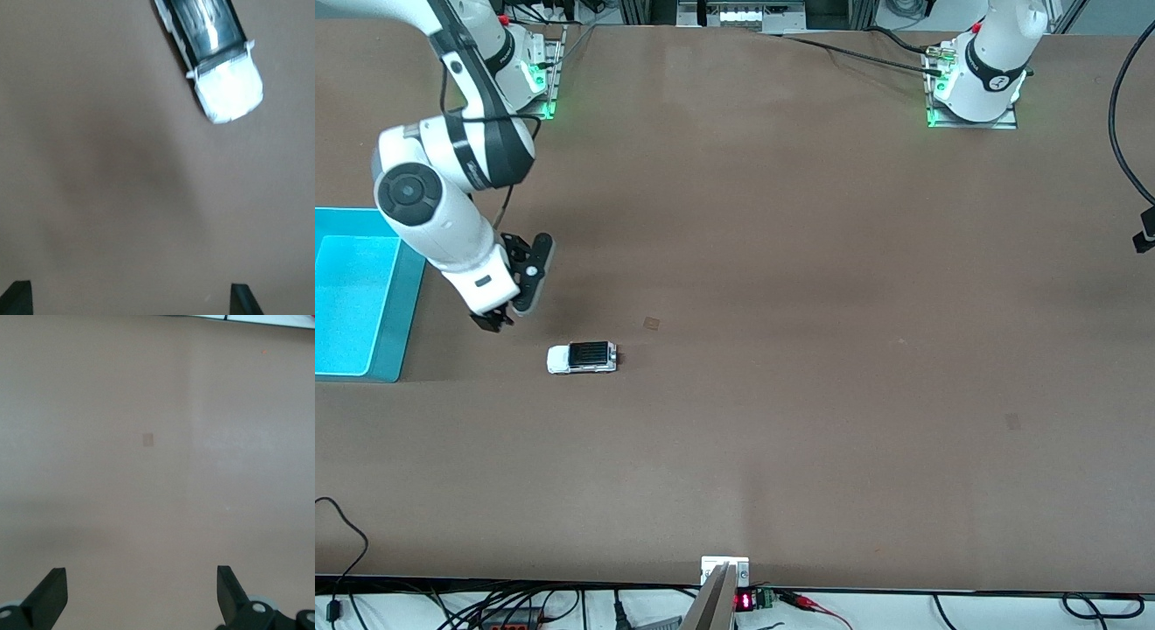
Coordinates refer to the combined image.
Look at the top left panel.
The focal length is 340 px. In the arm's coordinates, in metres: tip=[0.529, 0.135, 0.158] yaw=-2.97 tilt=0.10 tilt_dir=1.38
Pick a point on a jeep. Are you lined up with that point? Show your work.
Jeep: at (211, 41)
Spot straight below the gripper: (149, 195)
Offset right in the image ~ 0.051 m
Offset up in the image ~ 0.133 m
Image right, in the arm's axes = (cos(yaw), sin(yaw)) = (cos(-2.97), sin(-2.97)) = (-0.985, -0.171)
Image up, in the arm's axes = (-sin(yaw), cos(yaw)) = (0.171, -0.985)
Move = offset right * image right + offset up * image up = 0.051 * (-0.985, -0.171) + 0.133 * (0.171, -0.985) = (-0.027, -0.140) m
New position = tip + move = (0.529, 0.135) + (-0.027, -0.140) = (0.502, -0.005) m
Distance to move = sqrt((-0.027)**2 + (-0.140)**2) = 0.143 m
Lined up (within 0.02 m)? 0.143 >= 0.02, so no
